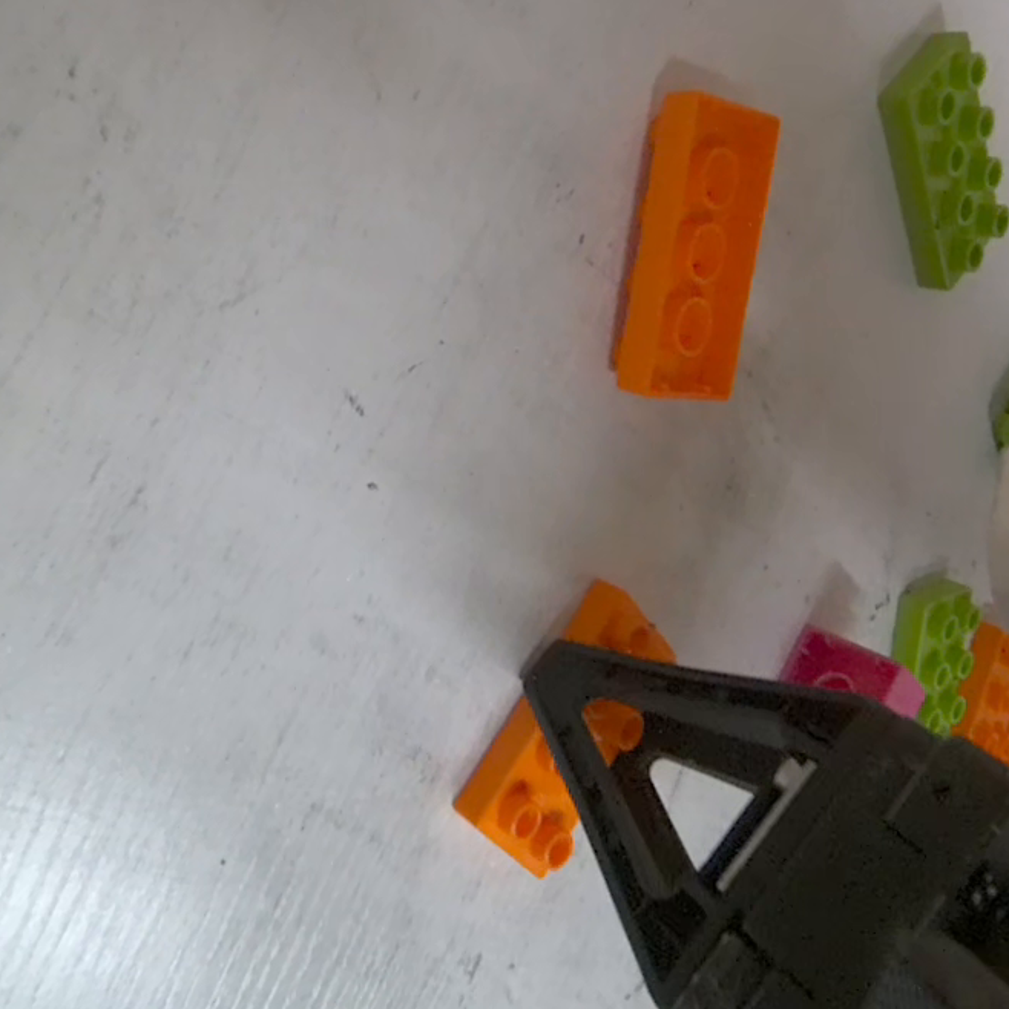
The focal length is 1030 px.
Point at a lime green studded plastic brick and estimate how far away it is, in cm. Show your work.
Position in the image: (931, 111)
Endpoints: (926, 42), (961, 276)
Apparent size = sqrt((961 - 926)**2 + (276 - 42)**2) = 237 px
Physical size ~ 6.5 cm
Depth = focal length * physical size / apparent size = 1030 * 6.5 / 237 = 28.2 cm
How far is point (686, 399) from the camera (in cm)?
26.3
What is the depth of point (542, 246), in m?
0.224
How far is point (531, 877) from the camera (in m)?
0.264
